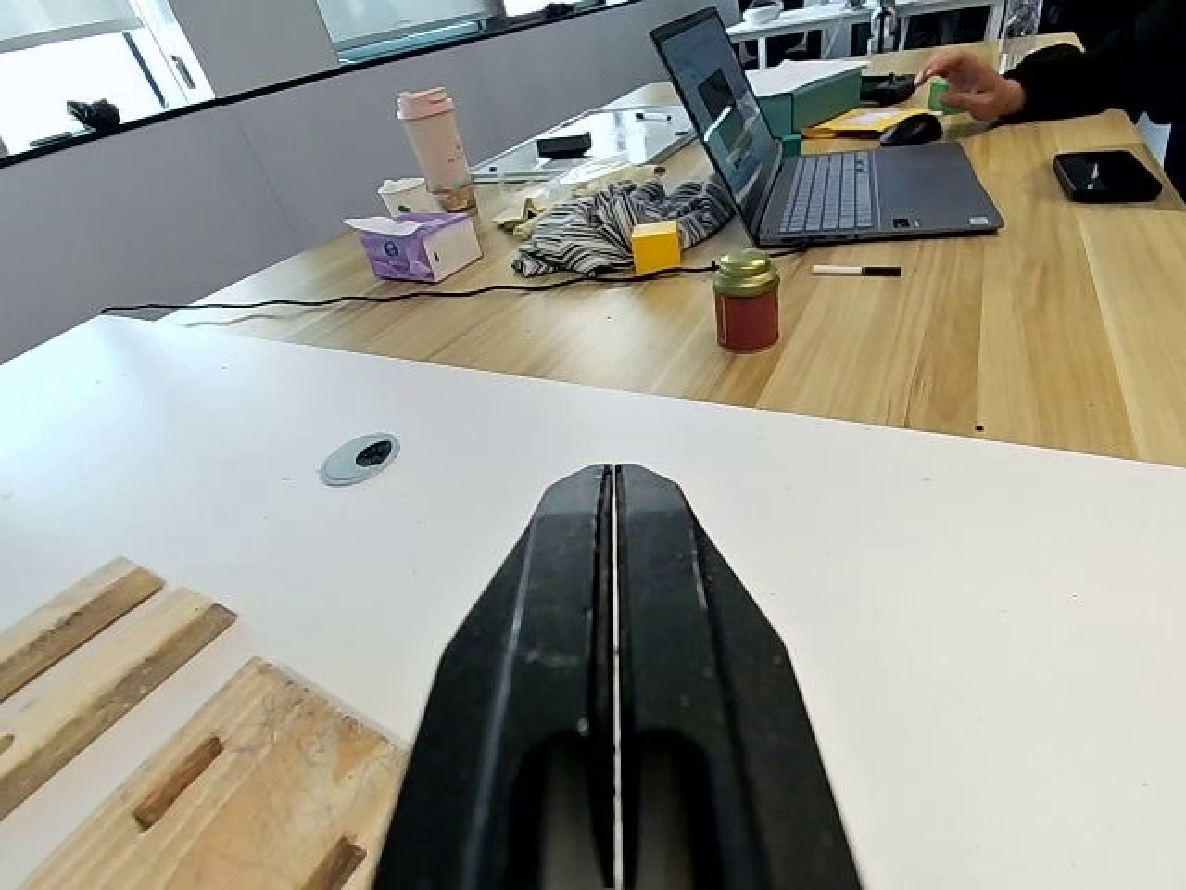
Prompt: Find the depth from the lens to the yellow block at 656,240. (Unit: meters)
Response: 0.618 meters

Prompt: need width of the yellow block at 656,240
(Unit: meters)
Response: 0.053 meters

